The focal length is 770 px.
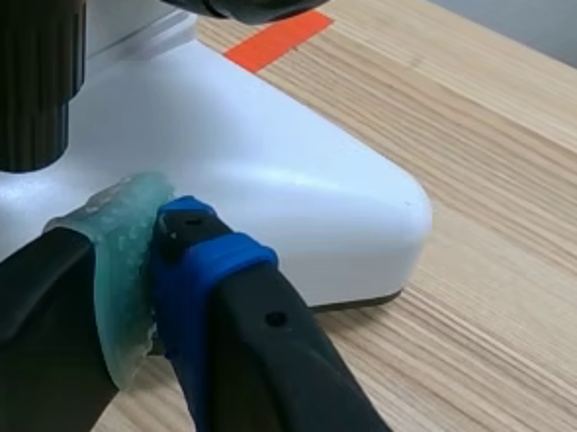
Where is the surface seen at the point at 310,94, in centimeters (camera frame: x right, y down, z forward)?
(0.9, -5.6, 35.4)

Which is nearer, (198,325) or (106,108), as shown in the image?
(198,325)

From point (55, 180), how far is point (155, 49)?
6.5 cm

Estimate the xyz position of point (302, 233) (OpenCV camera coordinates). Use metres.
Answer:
(0.004, 0.005, 0.229)

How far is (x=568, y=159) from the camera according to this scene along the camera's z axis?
35.6cm

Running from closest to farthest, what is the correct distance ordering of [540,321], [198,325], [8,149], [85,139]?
[198,325], [8,149], [85,139], [540,321]

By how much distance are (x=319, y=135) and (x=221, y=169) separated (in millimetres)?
43

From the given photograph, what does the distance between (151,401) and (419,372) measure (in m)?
0.088

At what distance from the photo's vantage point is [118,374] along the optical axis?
0.118 meters

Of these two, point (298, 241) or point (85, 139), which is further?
point (298, 241)

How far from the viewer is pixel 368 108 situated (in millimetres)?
355

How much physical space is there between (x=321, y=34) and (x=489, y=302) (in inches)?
6.93

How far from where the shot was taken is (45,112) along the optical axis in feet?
0.493

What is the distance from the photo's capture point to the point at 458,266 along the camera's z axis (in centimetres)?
29.2

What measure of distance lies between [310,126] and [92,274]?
154 millimetres

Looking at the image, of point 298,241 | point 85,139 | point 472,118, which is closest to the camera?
point 85,139

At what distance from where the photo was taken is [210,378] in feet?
0.349

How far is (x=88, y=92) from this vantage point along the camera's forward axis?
21.7 centimetres

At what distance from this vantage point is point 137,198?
4.85 inches

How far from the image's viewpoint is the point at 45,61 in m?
0.142

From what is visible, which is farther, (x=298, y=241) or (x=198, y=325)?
(x=298, y=241)

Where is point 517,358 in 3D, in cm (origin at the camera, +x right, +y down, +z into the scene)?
(7.7, 4.8, 26.6)

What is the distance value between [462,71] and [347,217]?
0.612 feet
